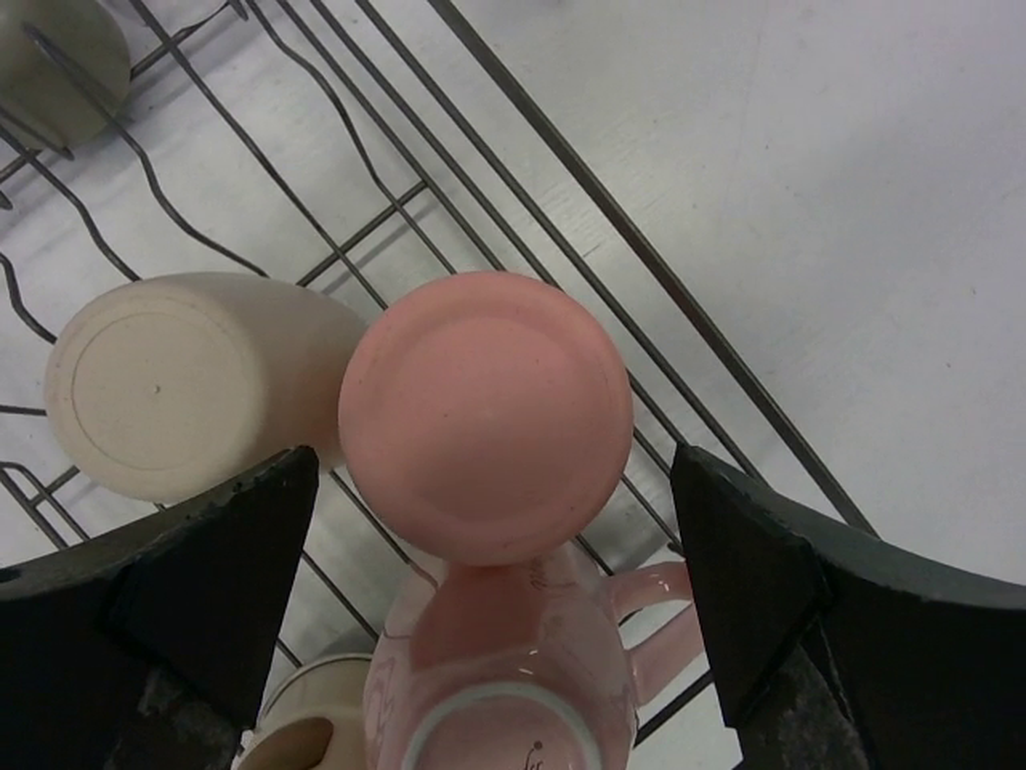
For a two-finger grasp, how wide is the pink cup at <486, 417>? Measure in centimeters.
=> 5.9 cm
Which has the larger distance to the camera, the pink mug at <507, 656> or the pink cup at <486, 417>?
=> The pink mug
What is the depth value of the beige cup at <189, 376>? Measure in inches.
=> 5.8 in
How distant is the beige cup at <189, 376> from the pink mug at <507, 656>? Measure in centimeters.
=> 10.0 cm
